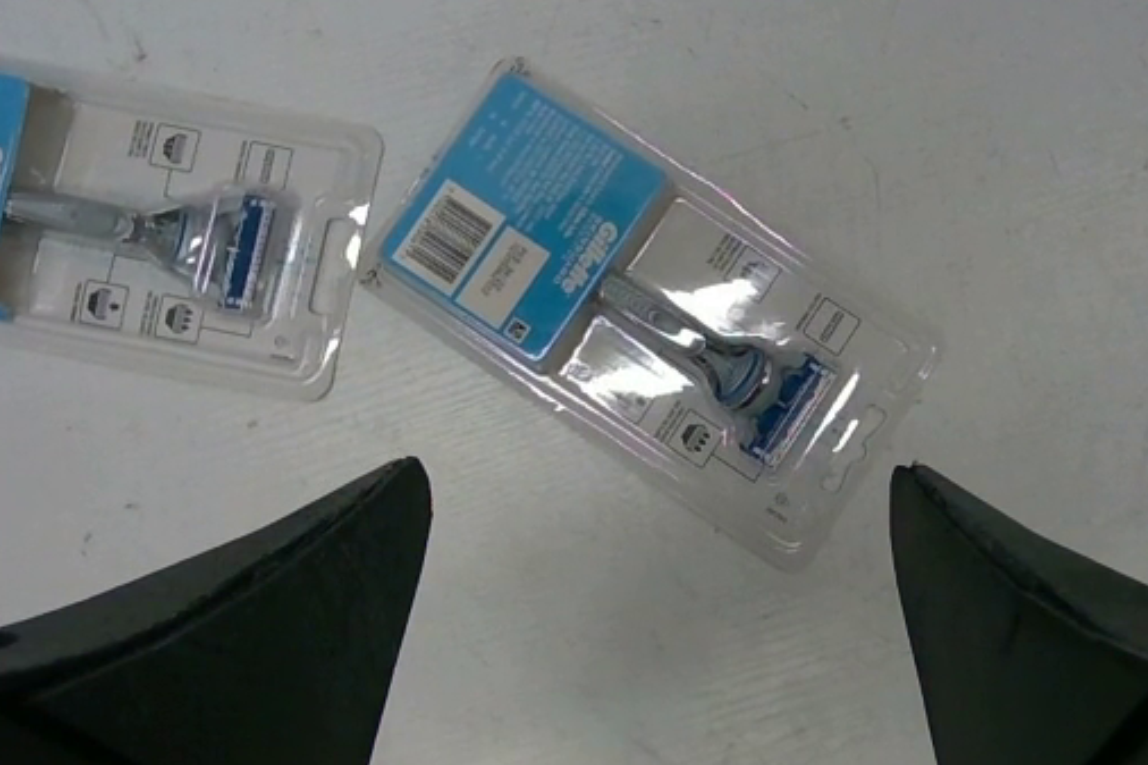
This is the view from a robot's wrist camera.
> Tell me how far into the scene the barcode at 448,239 sits, measured from the camera.
A. 50.6 cm
B. 30.5 cm
C. 11.1 cm
D. 18.4 cm
B
> What's the barcode at 448,239's width?
2.1 cm
